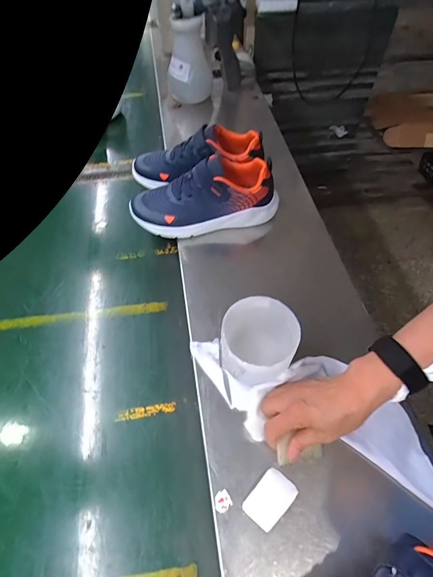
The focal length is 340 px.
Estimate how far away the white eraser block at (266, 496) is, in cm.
37.1
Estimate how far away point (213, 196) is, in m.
0.526
